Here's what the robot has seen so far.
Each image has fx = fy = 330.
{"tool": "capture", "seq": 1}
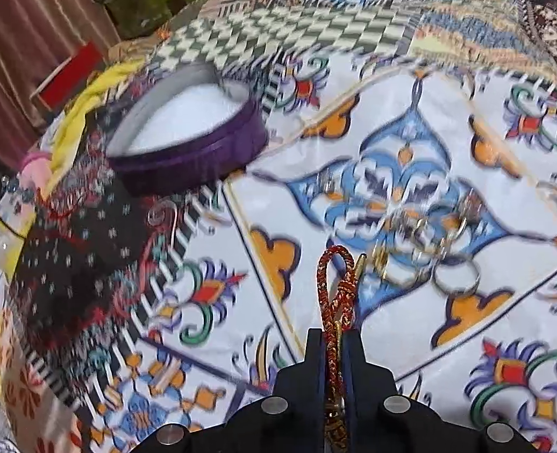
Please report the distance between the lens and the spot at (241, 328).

Around 0.136m.

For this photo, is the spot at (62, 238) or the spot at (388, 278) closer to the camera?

The spot at (388, 278).

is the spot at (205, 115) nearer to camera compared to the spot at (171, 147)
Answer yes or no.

No.

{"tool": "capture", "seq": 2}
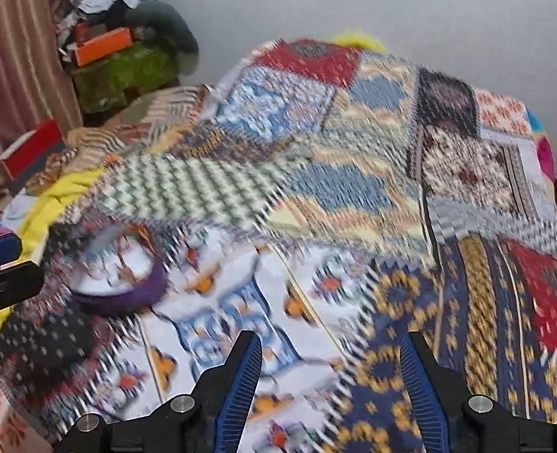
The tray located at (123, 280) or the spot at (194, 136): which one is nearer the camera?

The tray located at (123, 280).

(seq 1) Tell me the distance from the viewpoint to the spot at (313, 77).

Around 0.196m.

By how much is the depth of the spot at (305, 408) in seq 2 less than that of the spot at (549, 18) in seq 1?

0.114m.

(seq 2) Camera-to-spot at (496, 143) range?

Around 0.552m.

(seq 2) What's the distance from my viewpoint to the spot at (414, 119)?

Around 0.598m.

